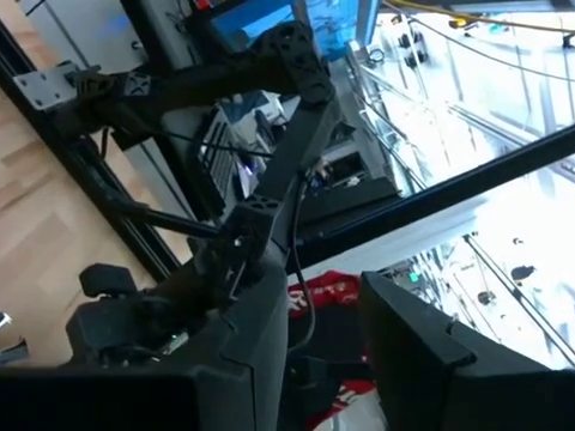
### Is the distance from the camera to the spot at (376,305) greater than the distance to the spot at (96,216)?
No.

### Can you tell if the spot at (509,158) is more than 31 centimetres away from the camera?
Yes.

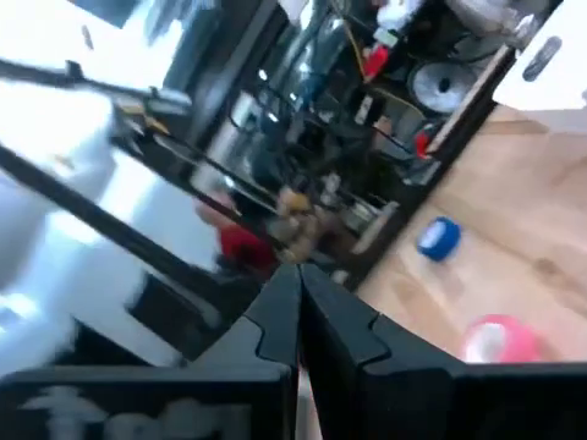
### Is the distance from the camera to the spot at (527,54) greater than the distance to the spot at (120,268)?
No.

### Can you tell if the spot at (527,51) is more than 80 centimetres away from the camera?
No.

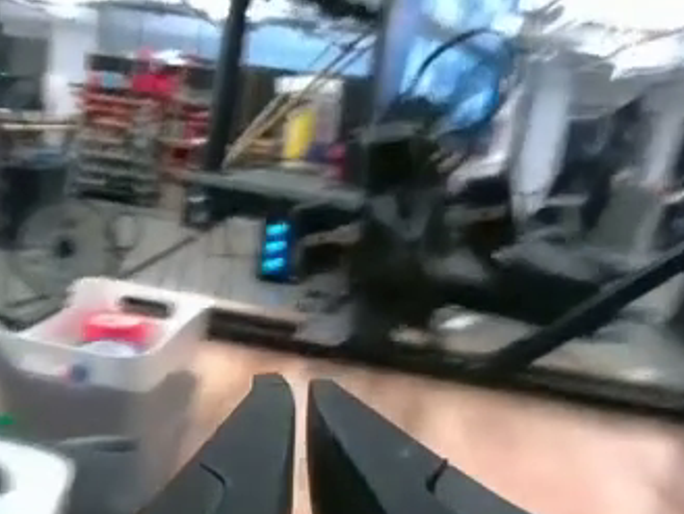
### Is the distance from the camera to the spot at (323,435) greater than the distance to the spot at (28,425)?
No.

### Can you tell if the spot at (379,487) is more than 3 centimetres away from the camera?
Yes.

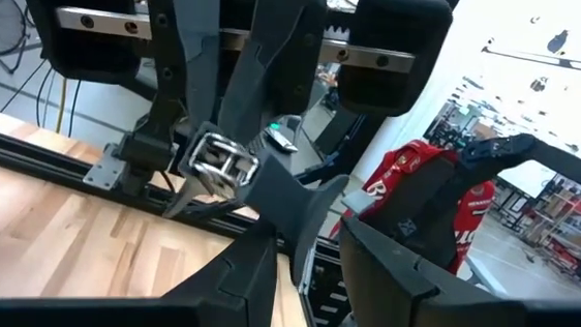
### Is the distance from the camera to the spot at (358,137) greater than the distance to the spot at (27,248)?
Yes.

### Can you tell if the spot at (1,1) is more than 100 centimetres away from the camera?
Yes.

